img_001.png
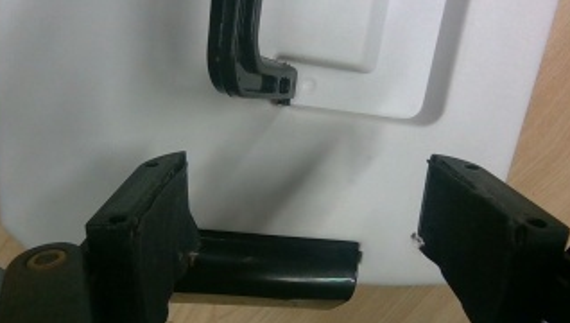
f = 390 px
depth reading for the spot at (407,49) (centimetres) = 13.3
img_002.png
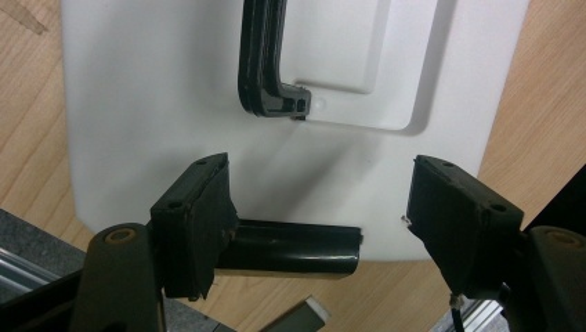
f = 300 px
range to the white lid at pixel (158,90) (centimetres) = 11.5
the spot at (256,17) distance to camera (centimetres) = 7.0
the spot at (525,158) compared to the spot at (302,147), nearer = spot at (302,147)
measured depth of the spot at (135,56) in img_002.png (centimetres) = 11.1
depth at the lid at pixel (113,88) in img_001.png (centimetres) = 11.9
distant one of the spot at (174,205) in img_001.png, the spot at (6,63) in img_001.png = spot at (6,63) in img_001.png
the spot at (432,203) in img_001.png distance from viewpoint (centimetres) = 9.4
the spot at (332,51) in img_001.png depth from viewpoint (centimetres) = 12.8
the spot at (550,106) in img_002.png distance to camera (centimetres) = 16.2
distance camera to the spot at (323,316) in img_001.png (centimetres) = 17.2
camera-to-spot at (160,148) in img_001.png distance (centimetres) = 12.5
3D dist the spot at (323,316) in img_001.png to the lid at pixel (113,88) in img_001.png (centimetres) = 12.7
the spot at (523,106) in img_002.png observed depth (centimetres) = 16.0
